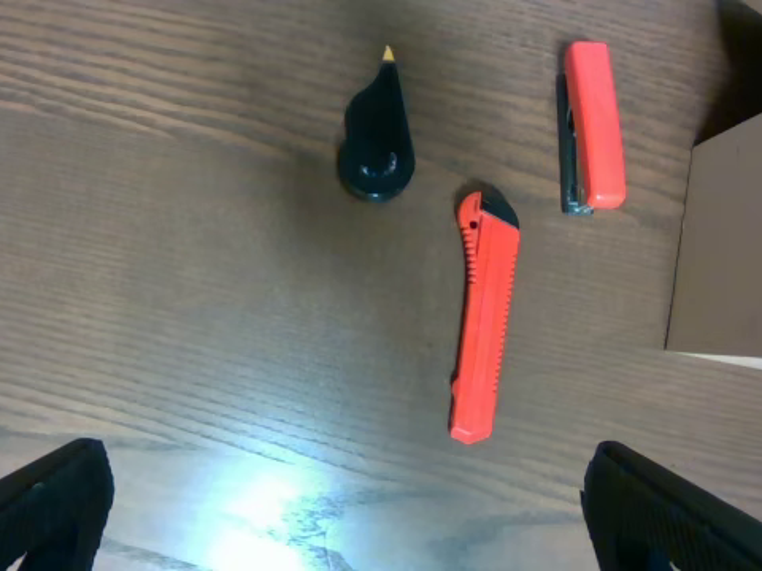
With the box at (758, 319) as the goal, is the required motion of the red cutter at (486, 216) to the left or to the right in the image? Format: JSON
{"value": "right"}
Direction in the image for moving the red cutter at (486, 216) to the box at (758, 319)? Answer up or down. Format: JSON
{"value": "down"}
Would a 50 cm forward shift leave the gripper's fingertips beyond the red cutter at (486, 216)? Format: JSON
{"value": true}
